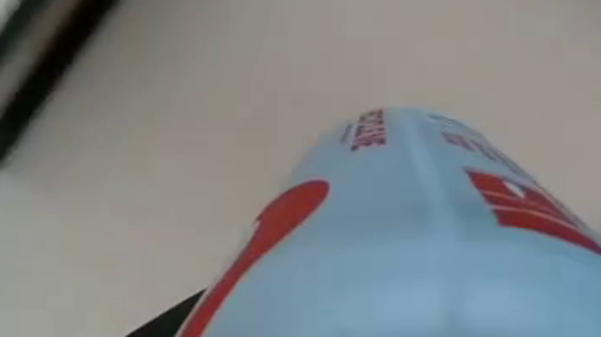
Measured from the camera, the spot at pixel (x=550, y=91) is 7.9 inches away.
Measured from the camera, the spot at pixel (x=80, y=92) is 8.3 inches away.
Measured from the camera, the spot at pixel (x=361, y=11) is 8.0 inches away.
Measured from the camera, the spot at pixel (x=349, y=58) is 8.0 inches away.
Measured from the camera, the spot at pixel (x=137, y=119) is 8.3 inches away.
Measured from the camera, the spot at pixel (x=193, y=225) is 8.3 inches away.
